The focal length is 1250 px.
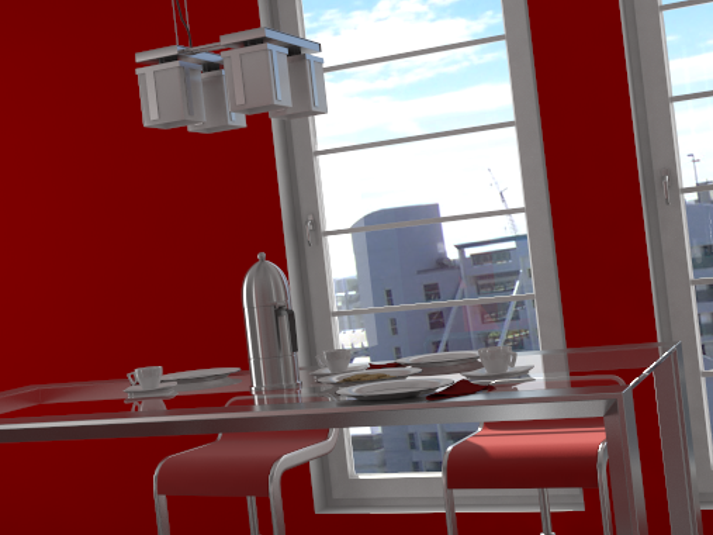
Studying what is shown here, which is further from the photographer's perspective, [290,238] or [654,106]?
[290,238]

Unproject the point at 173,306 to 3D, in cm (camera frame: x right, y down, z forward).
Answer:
(-73, 15, 491)

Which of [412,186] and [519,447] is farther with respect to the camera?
[412,186]

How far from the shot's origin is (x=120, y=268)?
16.4 feet

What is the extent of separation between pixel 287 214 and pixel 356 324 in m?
0.49

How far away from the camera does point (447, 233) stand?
4642mm

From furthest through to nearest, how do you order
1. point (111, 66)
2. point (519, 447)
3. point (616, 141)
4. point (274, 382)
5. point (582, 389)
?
point (111, 66), point (616, 141), point (519, 447), point (274, 382), point (582, 389)

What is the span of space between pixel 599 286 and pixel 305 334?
114 cm

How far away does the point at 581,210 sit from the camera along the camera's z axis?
171 inches

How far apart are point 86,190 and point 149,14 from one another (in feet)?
2.49

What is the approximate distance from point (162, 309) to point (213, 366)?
314 millimetres

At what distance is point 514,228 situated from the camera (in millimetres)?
4558

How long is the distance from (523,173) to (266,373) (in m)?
2.15

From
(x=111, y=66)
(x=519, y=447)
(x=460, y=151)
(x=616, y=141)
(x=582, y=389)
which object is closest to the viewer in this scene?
(x=582, y=389)

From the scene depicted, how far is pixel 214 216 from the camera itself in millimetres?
4831

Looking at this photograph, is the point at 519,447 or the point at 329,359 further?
the point at 519,447

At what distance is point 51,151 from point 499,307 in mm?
1945

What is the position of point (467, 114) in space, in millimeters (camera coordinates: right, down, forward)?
(398, -554, 4595)

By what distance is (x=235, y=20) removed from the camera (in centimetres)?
476

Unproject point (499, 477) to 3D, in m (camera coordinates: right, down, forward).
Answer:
(0.35, 0.52, 3.15)

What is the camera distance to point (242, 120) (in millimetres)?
2803

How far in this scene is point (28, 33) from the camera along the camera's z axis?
509cm

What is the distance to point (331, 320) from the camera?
4800 millimetres
